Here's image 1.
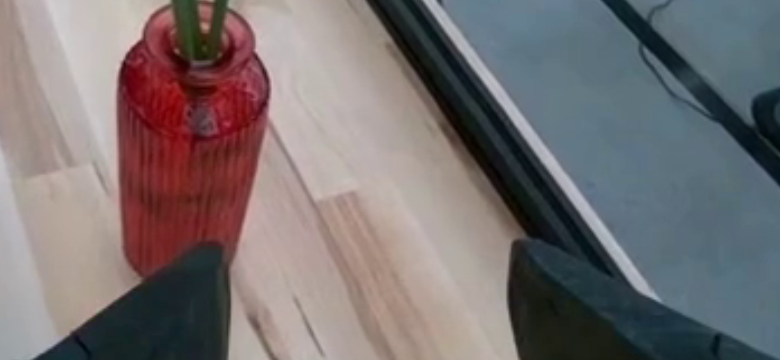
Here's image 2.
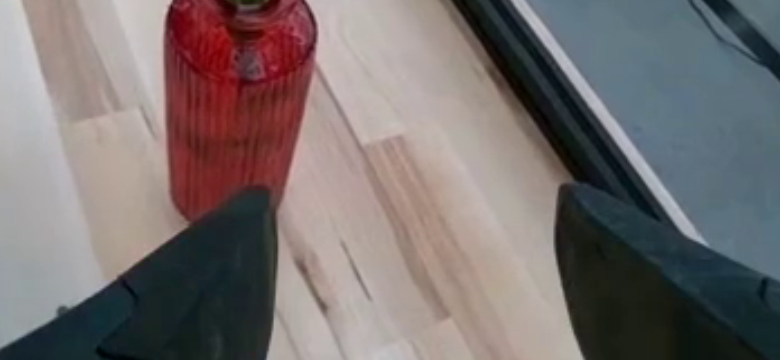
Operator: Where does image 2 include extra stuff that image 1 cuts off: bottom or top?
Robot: bottom
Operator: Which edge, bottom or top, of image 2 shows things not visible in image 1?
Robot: bottom
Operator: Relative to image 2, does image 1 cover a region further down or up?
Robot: up
